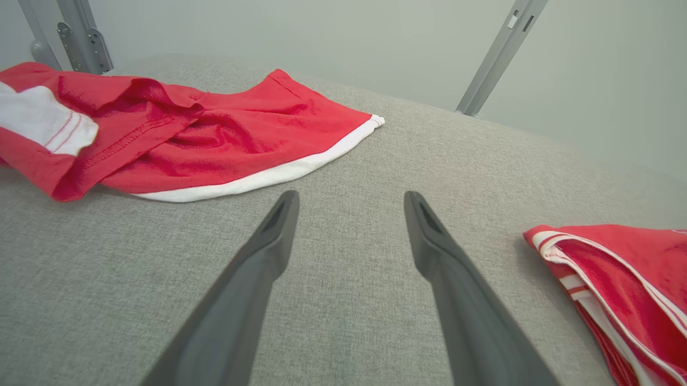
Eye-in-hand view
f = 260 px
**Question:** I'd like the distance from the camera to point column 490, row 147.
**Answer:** 33.8 centimeters

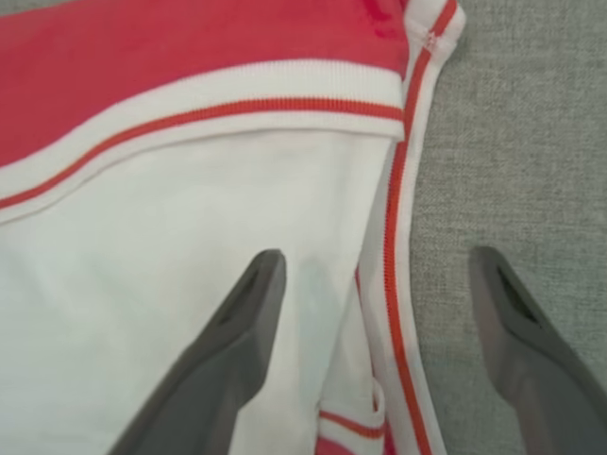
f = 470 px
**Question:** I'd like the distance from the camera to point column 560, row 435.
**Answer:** 6.2 centimeters

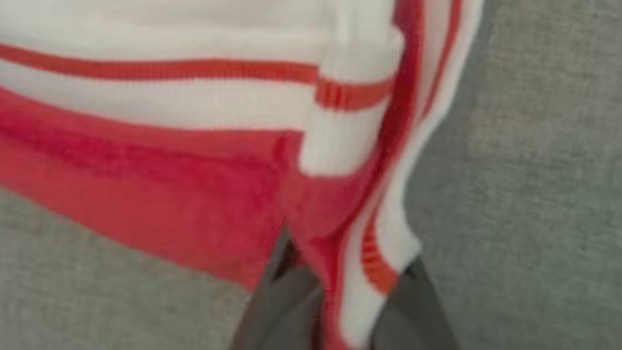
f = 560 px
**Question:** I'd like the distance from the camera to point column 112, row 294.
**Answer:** 12.2 centimeters

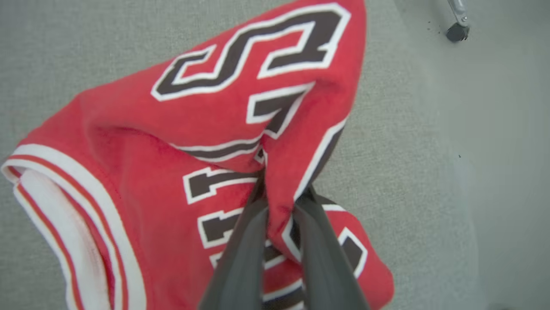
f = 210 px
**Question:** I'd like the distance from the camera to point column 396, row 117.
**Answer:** 19.5 centimeters

